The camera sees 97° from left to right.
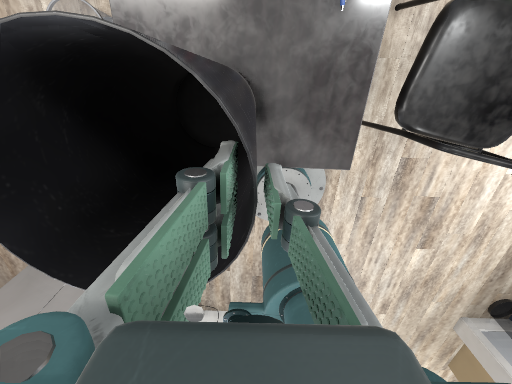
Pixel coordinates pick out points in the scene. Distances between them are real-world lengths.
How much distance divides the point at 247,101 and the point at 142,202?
0.19m

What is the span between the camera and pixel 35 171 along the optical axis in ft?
0.67

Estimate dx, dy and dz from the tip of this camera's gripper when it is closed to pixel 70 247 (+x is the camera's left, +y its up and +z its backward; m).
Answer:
(0.165, -0.053, -0.034)

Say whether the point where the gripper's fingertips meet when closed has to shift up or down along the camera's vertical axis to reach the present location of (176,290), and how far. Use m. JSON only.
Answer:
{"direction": "down", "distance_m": 0.043}

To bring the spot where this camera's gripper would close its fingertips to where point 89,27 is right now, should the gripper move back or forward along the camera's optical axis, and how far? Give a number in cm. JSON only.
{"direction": "back", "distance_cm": 4.0}

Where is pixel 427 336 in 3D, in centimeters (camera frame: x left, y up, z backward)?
(-168.8, -142.2, -225.7)

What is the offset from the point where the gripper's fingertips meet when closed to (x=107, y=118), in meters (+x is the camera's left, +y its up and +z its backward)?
(0.190, 0.093, -0.124)

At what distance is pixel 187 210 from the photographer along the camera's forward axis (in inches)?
3.54

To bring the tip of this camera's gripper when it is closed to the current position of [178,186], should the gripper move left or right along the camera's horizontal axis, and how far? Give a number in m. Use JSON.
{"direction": "left", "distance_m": 0.034}

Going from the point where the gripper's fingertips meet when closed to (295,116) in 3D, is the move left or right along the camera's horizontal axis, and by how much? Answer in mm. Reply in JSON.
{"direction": "right", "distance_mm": 106}

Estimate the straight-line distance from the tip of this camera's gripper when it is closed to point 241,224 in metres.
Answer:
0.04

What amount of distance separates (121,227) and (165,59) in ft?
0.78

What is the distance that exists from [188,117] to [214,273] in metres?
0.49

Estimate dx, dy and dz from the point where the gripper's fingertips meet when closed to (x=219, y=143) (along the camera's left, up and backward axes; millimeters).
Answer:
(93, 126, -434)

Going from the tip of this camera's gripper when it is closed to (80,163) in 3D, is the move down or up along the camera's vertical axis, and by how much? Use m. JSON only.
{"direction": "up", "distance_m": 0.029}

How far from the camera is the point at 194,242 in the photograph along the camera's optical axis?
10.0 cm

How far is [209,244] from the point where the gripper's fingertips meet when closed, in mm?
61

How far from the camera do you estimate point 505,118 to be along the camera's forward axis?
87.4 centimetres

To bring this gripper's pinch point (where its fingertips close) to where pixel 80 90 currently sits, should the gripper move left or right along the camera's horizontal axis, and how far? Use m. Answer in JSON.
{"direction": "left", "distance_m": 0.173}

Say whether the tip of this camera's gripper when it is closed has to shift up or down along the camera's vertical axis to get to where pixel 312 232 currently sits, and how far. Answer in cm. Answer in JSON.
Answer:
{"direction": "down", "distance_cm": 2.2}
